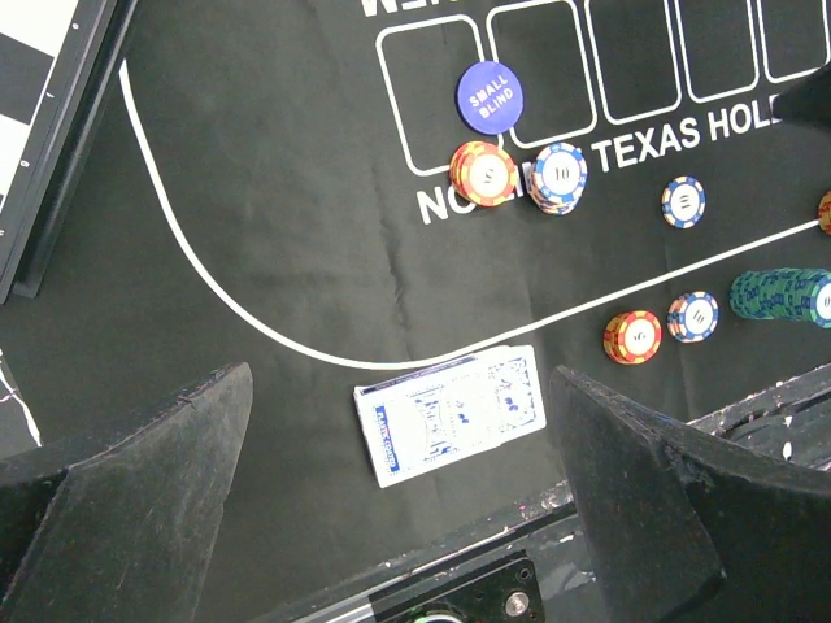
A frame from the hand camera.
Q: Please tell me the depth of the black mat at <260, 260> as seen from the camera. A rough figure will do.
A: 32 centimeters
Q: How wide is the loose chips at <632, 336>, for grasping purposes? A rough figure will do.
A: 4 centimeters
